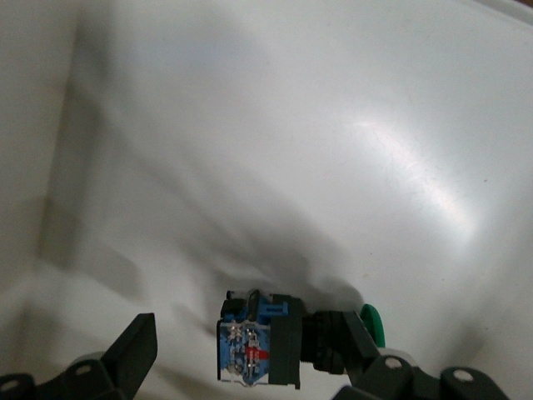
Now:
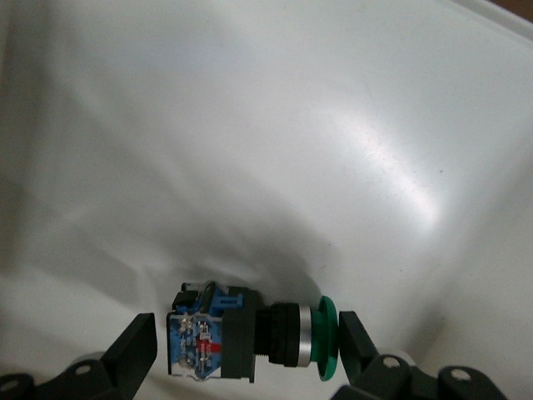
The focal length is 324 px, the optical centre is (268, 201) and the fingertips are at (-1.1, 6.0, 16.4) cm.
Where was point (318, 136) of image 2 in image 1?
[360, 147]
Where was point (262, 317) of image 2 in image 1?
[309, 325]
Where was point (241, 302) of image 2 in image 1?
[286, 310]
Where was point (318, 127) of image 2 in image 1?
[360, 139]
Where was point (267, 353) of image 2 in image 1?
[313, 361]
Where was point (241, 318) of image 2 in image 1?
[288, 326]
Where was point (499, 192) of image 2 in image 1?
out of view
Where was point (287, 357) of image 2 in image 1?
[334, 365]
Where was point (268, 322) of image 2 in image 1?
[314, 329]
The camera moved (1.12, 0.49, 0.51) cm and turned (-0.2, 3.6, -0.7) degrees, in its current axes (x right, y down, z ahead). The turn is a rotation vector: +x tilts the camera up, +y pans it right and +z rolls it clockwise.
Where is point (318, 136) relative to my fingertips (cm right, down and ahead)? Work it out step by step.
Same point in image 1: (360, 147)
Lens distortion: small
Corrected for the turn = (360, 147) rotated by (0.2, -3.6, 0.7) degrees = (339, 148)
Shift in x = 339 - 318 = 21 px
Pixels from centre = 339 - 268 = 71 px
Depth = (focal length · move right - pixels from centre · move ahead) / shift = (324 · 1.12 - 71 · 0.51) / 21 = (362.88 - 36.21) / 21 = 326.67 / 21 = 15.6 cm
Right of the camera = (x - centre x) · depth / focal length = (318 - 268) · 15.6 / 324 = 2.4 cm
Down from the camera = (y - centre y) · depth / focal length = (136 - 201) · 15.6 / 324 = -3.1 cm
From the fingertips = (right, down, depth) - fingertips = (2.4, -3.1, 15.6) - (-1.1, 6.0, 16.4) = (3.5, -9.1, -0.8) cm
If I closed now, would that point be between the fingertips? no
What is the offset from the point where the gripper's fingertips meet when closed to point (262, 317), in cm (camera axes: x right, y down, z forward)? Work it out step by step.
Same point in image 1: (309, 325)
Lens distortion: small
Corrected for the turn = (309, 325) rotated by (0.2, -3.6, 0.7) degrees = (287, 323)
Shift in x = 287 - 262 = 25 px
Pixels from centre = 287 - 268 = 19 px
Depth = (focal length · move right - pixels from centre · move ahead) / shift = (324 · 1.12 - 19 · 0.51) / 25 = (362.88 - 9.69) / 25 = 353.19 / 25 = 14.1 cm
Right of the camera = (x - centre x) · depth / focal length = (262 - 268) · 14.1 / 324 = -0.3 cm
Down from the camera = (y - centre y) · depth / focal length = (317 - 201) · 14.1 / 324 = 5.0 cm
From the fingertips = (right, down, depth) - fingertips = (-0.3, 5.0, 14.1) - (-1.1, 6.0, 16.4) = (0.8, -1.0, -2.3) cm
If I closed now, would that point be between the fingertips? maybe
